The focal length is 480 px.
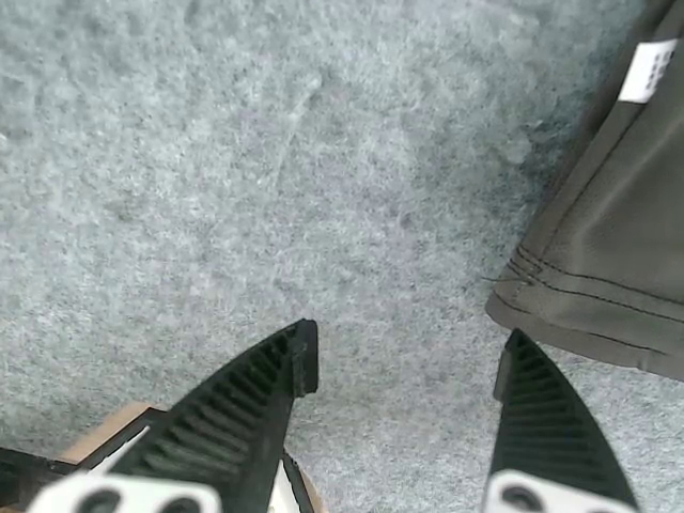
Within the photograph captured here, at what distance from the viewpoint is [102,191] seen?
0.174 m

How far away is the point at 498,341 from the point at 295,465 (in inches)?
4.49

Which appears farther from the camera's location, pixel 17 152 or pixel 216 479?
pixel 17 152

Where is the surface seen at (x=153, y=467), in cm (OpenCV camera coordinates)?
(-3.3, 3.5, 8.0)

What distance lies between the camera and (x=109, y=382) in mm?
213

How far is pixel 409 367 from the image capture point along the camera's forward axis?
0.206 metres

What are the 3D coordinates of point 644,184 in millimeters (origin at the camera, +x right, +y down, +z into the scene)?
(85, -21, 141)

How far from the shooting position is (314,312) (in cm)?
19.4

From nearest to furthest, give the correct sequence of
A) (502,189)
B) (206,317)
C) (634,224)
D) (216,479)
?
(216,479) → (634,224) → (502,189) → (206,317)

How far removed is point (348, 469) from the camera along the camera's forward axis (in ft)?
0.765

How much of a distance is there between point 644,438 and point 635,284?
4.04 inches

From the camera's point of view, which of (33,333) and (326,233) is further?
(33,333)

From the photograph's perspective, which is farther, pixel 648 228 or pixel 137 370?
pixel 137 370

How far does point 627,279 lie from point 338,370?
0.379ft

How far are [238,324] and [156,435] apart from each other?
11.2cm

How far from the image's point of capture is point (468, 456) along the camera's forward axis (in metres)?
0.228

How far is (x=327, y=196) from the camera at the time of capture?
6.80 inches

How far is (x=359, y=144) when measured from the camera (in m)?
0.164

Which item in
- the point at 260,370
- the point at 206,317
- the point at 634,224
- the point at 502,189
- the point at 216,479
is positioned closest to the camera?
the point at 216,479

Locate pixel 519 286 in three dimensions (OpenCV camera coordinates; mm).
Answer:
(56, 10, 161)

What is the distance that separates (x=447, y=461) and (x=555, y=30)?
186 millimetres

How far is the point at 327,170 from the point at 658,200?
10.4 centimetres

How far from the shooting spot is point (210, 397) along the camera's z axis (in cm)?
9.8
